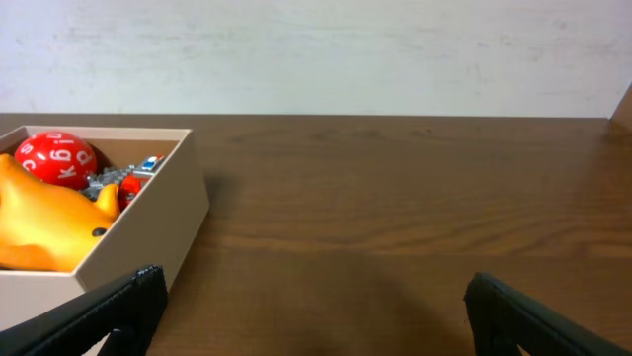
the container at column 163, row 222 depth along approach from the fingertips:
16.3 cm
the ball approach depth from fingertips:
20.7 cm
the container horizontal side vs hand:
Left
end effector tip to the duck distance:
25.5 cm
